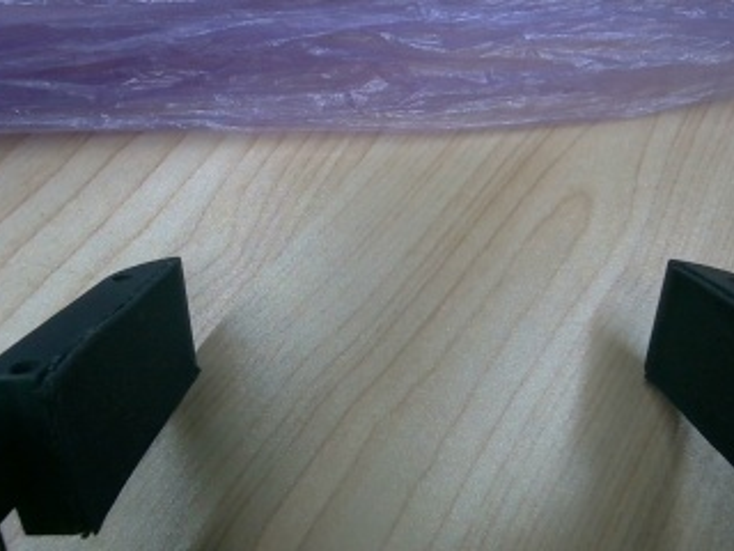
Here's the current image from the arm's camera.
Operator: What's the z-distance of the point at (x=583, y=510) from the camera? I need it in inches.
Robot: 3.4 inches from the camera.
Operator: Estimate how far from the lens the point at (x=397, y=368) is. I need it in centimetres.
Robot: It's 9.9 centimetres away.
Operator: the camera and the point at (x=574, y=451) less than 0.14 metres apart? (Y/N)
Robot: Y
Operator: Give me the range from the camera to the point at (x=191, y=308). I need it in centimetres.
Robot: Somewhere near 10.5 centimetres.
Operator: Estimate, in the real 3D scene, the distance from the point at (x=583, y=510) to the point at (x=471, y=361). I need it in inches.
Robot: Looks like 1.3 inches.
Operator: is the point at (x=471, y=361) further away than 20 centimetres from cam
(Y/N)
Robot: N
